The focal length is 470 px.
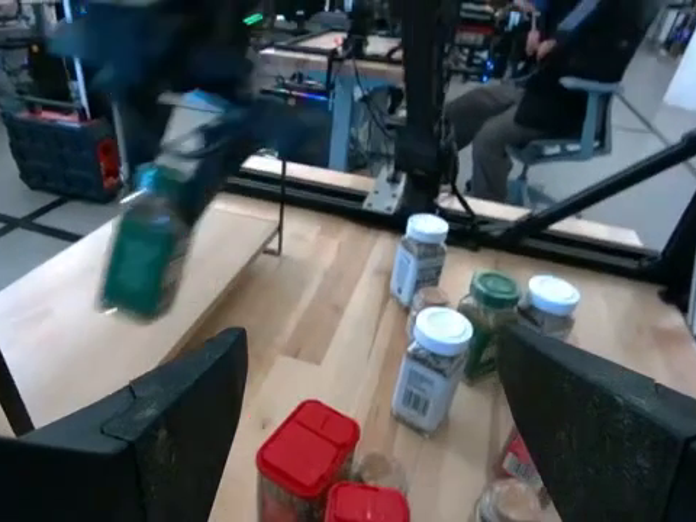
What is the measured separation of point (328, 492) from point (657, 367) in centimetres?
43.4

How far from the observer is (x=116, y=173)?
9.001ft

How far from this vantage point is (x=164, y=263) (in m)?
0.30

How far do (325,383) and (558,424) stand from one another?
1.263 feet

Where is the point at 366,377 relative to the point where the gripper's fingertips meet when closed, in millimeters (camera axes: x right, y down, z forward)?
(13, 96, 357)

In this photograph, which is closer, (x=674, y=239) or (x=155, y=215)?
(x=155, y=215)

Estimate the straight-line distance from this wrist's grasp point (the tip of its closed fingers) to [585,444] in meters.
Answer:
0.05

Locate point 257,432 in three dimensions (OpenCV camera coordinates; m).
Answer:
(-0.078, 0.147, 0.396)

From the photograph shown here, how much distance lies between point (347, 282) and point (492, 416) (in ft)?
0.80

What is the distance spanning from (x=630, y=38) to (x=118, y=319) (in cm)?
236.9

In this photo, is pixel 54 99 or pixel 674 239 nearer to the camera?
pixel 674 239

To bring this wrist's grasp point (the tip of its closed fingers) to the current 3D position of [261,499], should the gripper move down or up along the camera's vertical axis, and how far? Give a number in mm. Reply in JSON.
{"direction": "down", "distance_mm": 134}

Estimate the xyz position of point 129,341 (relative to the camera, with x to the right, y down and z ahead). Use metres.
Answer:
(-0.195, 0.072, 0.407)

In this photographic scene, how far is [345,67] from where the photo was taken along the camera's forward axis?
2.52 metres

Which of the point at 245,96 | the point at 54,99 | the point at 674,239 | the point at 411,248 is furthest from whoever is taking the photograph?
the point at 54,99

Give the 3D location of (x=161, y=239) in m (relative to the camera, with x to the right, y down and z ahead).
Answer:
(-0.122, -0.014, 0.299)

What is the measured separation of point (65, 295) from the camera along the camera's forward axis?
0.45m

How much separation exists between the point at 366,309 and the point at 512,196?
7.096 ft

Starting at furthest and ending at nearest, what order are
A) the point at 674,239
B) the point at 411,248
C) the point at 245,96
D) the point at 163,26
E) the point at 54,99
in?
the point at 54,99 → the point at 674,239 → the point at 411,248 → the point at 245,96 → the point at 163,26

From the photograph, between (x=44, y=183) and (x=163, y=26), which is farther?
(x=44, y=183)

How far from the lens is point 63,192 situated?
270.4cm

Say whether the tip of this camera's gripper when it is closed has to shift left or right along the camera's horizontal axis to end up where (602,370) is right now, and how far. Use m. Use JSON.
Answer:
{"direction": "right", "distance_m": 0.038}

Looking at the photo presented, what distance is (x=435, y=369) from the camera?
0.38m

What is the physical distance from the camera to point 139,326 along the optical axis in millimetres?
425

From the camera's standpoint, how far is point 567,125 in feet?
7.47

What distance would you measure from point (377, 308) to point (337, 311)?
5.1 cm

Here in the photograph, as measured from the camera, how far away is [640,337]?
579mm
